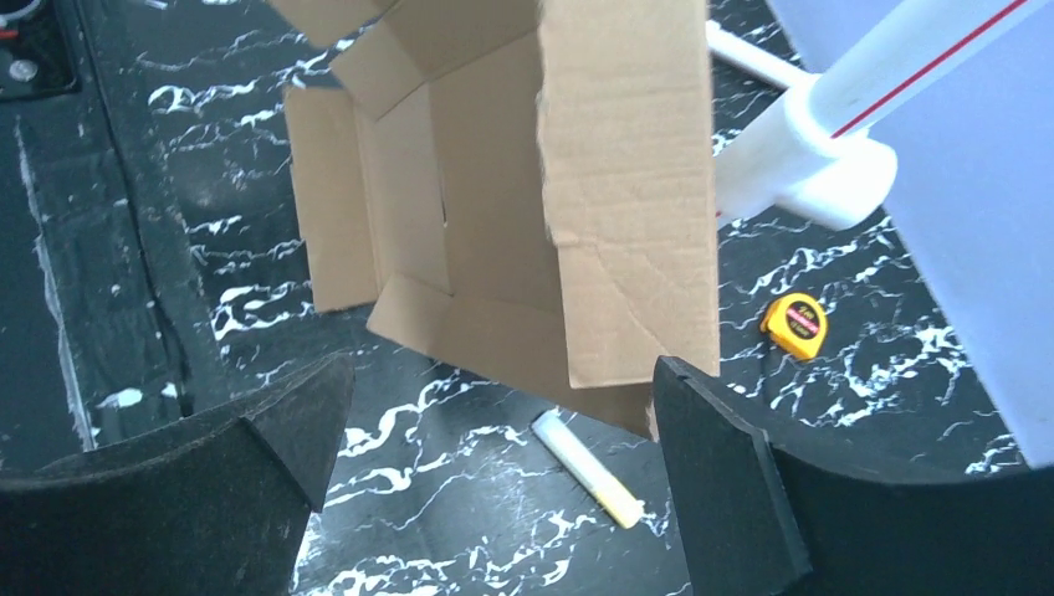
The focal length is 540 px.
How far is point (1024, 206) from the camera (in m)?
0.505
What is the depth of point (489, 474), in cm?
45.2
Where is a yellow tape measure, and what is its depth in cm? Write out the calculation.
Location: (796, 317)
Opposite edges: (771, 304), (823, 340)
Span in the image = √((823 - 771)² + (340 - 304)²) = 63 px
Actual span ≈ 6.2 cm
Depth = focal length × actual span / span in the image = 540 × 6.2 / 63 = 53.1 cm
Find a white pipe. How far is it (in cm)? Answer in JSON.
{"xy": [935, 31], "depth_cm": 15.0}
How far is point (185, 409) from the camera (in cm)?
42.5
